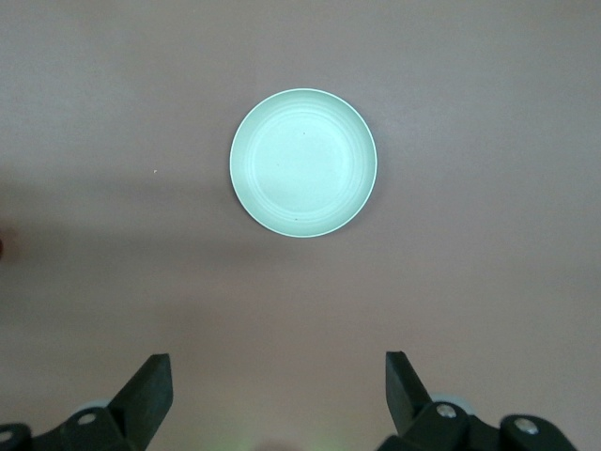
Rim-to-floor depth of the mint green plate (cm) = 1.5
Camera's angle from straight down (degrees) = 11
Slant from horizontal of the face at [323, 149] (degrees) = 1
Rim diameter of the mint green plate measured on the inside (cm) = 21.1
